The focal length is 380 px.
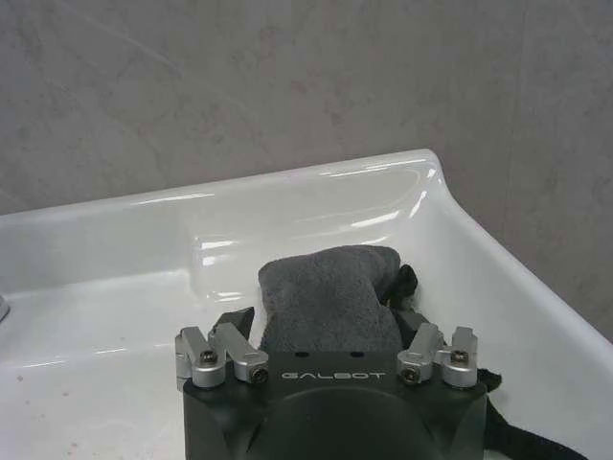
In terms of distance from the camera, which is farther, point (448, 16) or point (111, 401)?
point (448, 16)

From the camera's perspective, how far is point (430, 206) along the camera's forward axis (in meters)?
0.297

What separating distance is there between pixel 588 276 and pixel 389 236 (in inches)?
11.06

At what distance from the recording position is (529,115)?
0.328 metres

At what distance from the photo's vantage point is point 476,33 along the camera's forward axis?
0.293 m

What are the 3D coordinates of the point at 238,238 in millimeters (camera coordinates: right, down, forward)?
(-54, 5, 318)

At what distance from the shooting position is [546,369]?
0.541 ft

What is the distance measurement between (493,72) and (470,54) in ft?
0.088

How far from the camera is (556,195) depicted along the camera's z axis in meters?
0.368

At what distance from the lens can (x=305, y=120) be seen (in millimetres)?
314

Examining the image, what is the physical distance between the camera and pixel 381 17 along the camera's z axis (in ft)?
0.928

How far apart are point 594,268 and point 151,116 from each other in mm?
483

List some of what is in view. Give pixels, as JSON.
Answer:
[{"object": "small dark grey soft towel", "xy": [330, 297]}]

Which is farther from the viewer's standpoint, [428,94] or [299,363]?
[428,94]

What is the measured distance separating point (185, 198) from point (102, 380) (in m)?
0.150

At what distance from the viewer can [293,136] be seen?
0.320 m

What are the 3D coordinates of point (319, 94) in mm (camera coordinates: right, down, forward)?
(14, -113, 306)

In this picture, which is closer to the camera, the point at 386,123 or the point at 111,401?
the point at 111,401
